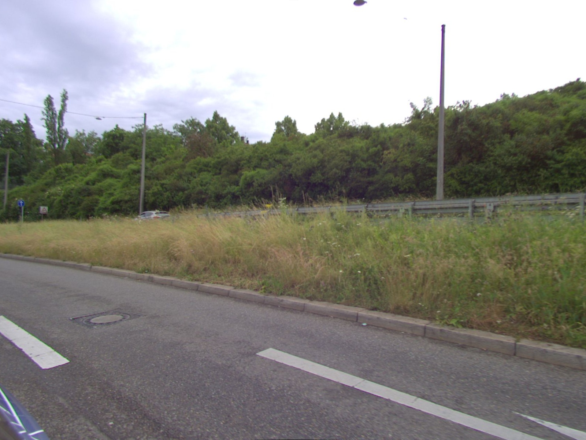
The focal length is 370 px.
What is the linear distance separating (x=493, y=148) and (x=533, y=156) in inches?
78.8

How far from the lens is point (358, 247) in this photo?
7.82 metres

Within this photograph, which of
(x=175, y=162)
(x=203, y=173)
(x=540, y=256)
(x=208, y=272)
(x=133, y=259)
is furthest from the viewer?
(x=175, y=162)

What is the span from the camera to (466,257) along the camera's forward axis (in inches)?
224

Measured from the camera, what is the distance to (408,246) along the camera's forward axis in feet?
21.3

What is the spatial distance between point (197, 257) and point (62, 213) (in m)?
48.9

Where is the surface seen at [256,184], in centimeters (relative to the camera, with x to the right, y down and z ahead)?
(-317, -298, 3181)

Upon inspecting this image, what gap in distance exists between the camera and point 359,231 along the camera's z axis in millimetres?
8064

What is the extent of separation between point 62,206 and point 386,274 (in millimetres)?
54024

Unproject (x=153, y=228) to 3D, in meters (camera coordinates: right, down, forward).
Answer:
(-4.84, 0.31, 12.75)

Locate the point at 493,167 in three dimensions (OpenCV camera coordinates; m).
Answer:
(11.25, -2.88, 20.39)

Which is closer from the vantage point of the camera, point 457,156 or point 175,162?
point 457,156

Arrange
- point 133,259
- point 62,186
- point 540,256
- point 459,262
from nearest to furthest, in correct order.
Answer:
point 540,256 < point 459,262 < point 133,259 < point 62,186

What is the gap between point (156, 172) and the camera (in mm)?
47165

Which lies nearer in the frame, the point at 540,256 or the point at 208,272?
the point at 540,256

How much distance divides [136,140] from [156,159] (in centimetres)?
1722

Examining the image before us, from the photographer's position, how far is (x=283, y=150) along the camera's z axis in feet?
120

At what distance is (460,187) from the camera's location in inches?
862

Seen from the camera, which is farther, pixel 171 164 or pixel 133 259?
pixel 171 164

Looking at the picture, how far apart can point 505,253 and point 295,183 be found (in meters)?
24.6

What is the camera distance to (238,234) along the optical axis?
9.59 metres

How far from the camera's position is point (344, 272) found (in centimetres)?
603

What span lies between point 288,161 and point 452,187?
1650 cm
